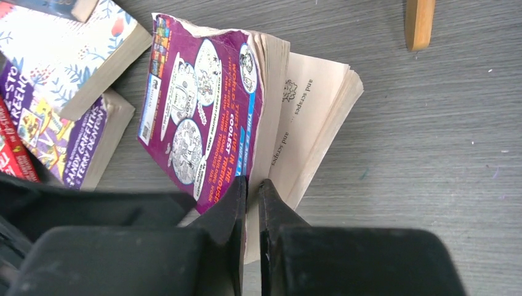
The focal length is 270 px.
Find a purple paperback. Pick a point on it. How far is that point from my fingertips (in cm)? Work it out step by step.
Where the fingertips would meet: pixel (252, 184), depth ≈ 14.9 cm
Purple paperback: pixel (204, 98), depth ≈ 17.4 cm
Forward = object depth - fingertip depth = 17.4 - 14.9 = 2.5 cm
Right of the fingertips ≈ -3.2 cm
Down from the fingertips ≈ -5.2 cm
Total distance = √(forward² + right² + down²) = √(2.5² + (-3.2)² + (-5.2)²) = 6.6 cm
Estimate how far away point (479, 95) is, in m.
0.21
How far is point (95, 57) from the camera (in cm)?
27.4
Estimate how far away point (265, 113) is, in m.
0.13
